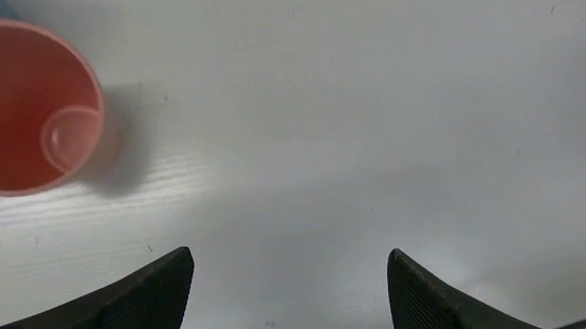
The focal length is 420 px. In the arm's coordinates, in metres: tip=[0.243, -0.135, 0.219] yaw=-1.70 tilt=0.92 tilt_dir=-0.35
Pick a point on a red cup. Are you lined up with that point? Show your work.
Red cup: at (25, 108)
Spot straight below the gripper: (231, 228)
Offset right in the image ≈ -0.143 m
Offset up in the image ≈ 0.084 m
Image right, in the arm's axes = (cos(yaw), sin(yaw)) = (cos(-1.70), sin(-1.70)) = (-0.129, -0.992)
Image up, in the arm's axes = (-sin(yaw), cos(yaw)) = (0.992, -0.129)
Move = offset right × image right + offset up × image up = -0.143 × (-0.129, -0.992) + 0.084 × (0.992, -0.129) = (0.102, 0.131) m
Goal = tip + move = (0.243, -0.135) + (0.102, 0.131) = (0.345, -0.004) m
Distance to move = √(0.102² + 0.131²) = 0.166 m
Lined up (within 0.02 m)? 0.166 ≥ 0.02, so no
